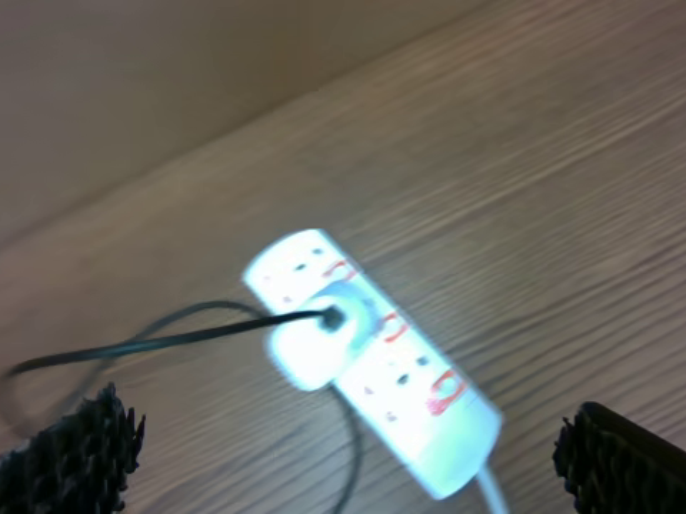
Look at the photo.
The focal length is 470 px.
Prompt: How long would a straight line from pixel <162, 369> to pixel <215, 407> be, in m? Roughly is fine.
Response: My estimate is 0.05 m.

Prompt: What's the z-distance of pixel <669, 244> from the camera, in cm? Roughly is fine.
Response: Estimated at 32 cm.

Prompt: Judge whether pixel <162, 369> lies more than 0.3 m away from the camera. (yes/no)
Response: yes

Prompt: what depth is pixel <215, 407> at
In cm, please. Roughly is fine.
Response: About 34 cm from the camera.

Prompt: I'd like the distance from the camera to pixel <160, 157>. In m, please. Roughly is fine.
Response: The depth is 0.40 m.

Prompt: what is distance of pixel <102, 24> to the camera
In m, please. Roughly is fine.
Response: Roughly 0.29 m from the viewpoint.

